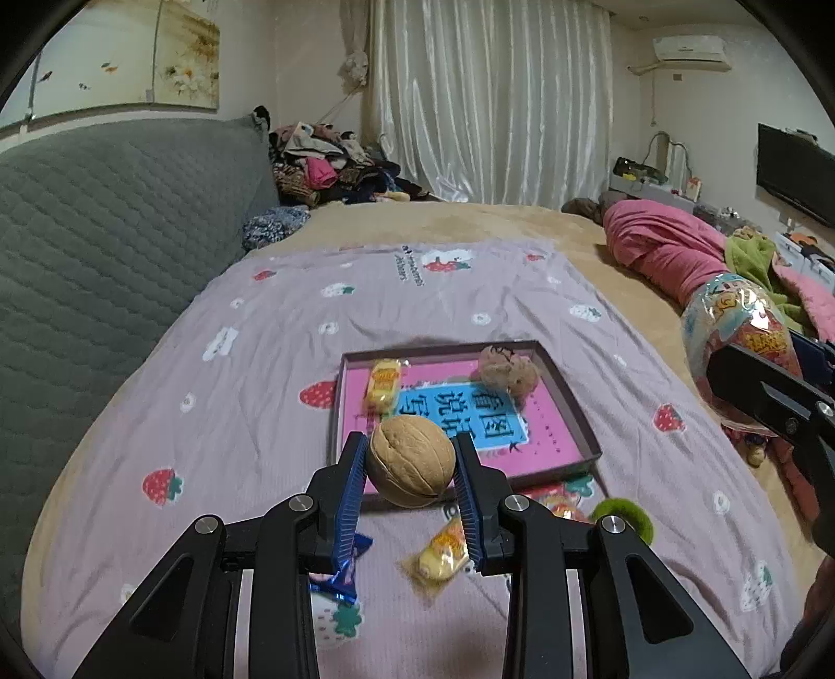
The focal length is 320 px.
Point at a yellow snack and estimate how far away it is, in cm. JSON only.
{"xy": [384, 383], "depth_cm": 42.4}
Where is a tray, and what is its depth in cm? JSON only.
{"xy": [549, 444], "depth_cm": 36.6}
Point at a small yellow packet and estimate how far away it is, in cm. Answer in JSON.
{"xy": [430, 569], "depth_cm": 23.7}
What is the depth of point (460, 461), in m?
0.102
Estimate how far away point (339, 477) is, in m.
0.092
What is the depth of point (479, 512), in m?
0.077
